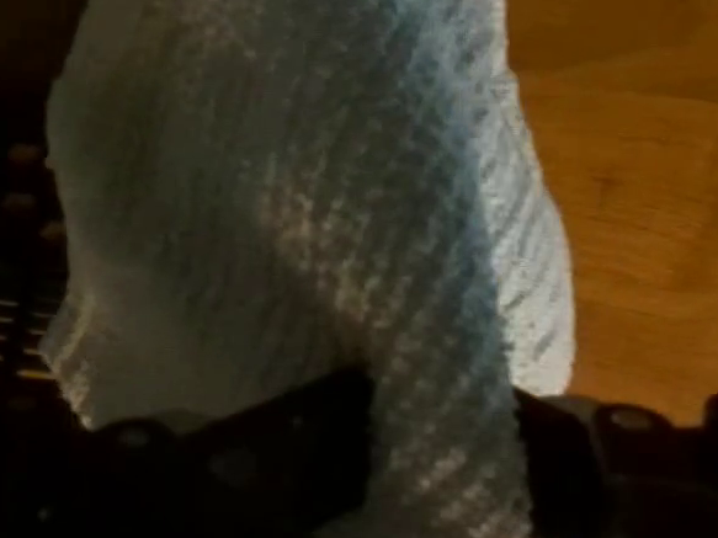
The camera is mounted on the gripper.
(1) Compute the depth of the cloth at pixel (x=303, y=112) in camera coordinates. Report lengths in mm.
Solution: 146 mm
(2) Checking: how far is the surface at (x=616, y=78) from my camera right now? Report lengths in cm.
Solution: 37.3 cm
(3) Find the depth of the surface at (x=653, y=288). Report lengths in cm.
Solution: 40.1 cm
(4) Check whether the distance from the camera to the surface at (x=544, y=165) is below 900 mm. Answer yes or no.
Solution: Yes
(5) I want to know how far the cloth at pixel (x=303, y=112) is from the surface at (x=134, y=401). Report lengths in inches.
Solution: 2.6 in
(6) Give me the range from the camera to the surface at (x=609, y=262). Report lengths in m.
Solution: 0.393 m
